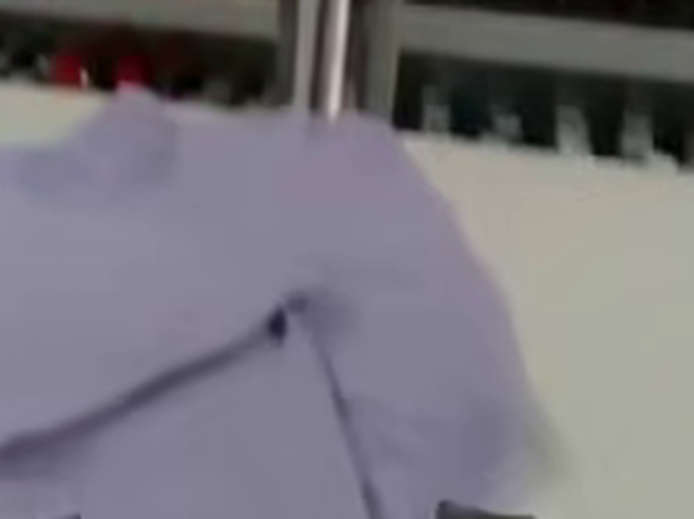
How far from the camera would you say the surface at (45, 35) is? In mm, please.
1323 millimeters
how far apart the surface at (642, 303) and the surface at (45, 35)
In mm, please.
1086 millimeters
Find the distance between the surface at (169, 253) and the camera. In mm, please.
418 millimeters
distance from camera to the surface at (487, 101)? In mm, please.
1243 millimeters
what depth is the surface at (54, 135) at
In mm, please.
518 millimeters
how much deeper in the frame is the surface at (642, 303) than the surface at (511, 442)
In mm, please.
83 millimeters
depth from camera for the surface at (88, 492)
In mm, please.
291 millimeters
